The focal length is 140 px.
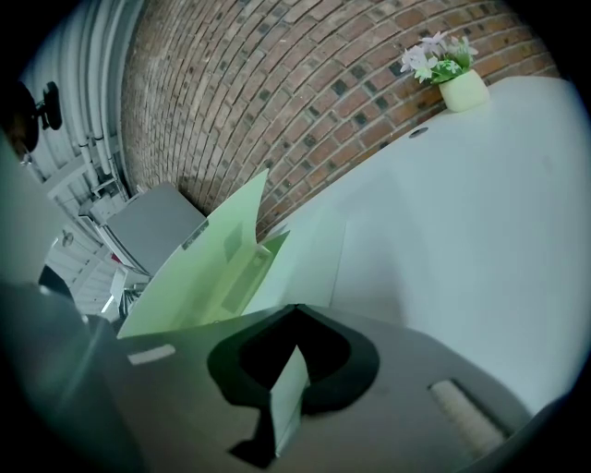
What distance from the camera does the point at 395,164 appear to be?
0.243 m

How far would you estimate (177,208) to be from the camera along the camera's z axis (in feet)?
2.394

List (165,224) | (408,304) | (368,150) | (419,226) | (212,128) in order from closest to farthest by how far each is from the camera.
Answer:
1. (408,304)
2. (419,226)
3. (368,150)
4. (212,128)
5. (165,224)

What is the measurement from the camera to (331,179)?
1.652ft

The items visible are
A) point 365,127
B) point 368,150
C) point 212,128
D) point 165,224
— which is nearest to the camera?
point 365,127

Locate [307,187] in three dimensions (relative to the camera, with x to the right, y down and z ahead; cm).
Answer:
(5.4, -20.1, 55.9)

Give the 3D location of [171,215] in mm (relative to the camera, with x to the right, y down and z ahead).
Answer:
(-757, -121, 688)

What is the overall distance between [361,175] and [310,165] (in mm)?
214

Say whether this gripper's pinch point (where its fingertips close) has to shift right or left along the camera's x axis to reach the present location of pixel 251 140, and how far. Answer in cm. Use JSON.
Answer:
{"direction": "left", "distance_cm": 16.8}

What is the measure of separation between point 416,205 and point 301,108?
0.459 meters

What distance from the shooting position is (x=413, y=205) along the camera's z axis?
5.91 inches

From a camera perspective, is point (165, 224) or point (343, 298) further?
point (165, 224)

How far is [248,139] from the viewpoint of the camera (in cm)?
48.8

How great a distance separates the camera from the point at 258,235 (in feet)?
2.916

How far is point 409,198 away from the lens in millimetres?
162

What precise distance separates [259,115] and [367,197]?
0.481m

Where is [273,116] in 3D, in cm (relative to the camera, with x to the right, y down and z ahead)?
(-7.5, -42.2, 40.6)

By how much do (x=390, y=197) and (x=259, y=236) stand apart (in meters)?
0.798

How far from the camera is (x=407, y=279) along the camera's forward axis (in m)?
0.104

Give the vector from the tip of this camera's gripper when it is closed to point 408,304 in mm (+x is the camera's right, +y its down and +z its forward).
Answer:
(101, 4, -17)

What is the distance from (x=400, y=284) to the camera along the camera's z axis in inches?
4.22

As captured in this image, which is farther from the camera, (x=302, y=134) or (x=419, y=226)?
(x=302, y=134)

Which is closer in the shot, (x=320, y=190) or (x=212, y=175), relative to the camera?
(x=320, y=190)

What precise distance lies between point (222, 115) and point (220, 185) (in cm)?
36.2

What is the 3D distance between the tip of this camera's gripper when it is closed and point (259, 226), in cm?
76.3
